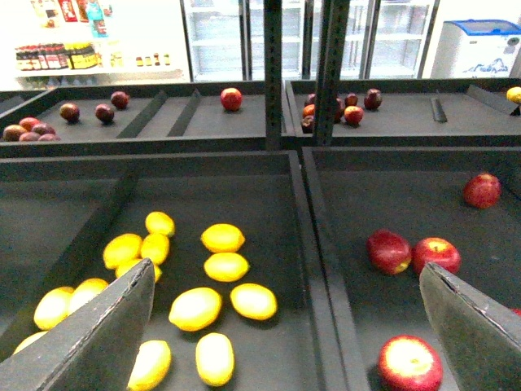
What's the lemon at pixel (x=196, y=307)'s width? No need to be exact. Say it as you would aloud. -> Seven centimetres.
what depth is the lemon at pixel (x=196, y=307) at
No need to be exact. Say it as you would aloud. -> Fifty-three centimetres.
